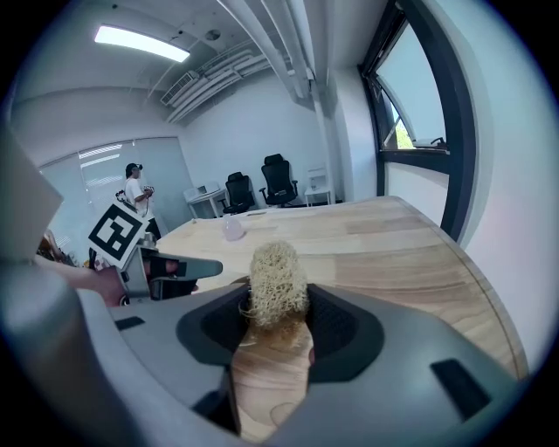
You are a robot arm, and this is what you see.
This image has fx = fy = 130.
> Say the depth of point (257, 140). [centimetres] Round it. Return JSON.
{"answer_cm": 224}
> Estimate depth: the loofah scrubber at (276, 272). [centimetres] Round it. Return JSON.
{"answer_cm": 10}
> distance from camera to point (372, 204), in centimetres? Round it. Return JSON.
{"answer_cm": 46}
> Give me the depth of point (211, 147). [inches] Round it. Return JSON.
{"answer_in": 99}
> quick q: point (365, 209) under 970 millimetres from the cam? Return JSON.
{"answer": true}
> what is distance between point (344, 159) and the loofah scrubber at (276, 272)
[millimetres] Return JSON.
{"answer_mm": 1770}
